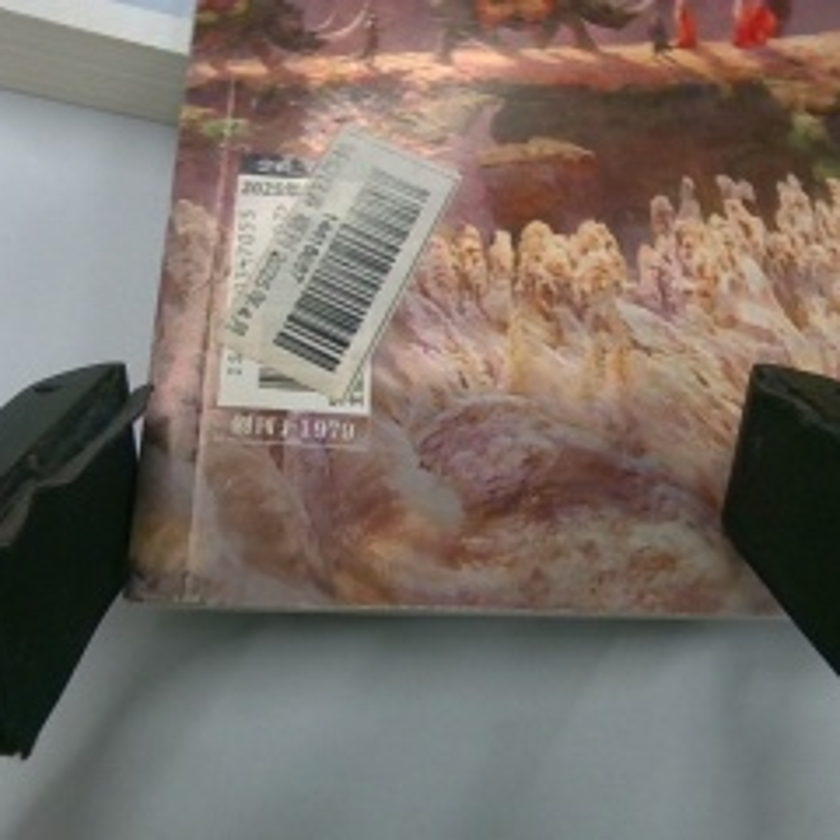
The cover @ (x=803, y=183) is the destination. Which way should the barcode sticker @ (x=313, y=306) be pushed: left or right?
=> right
I'm curious, is the barcode sticker wider than 0.03 meters? (yes/no)
=> No
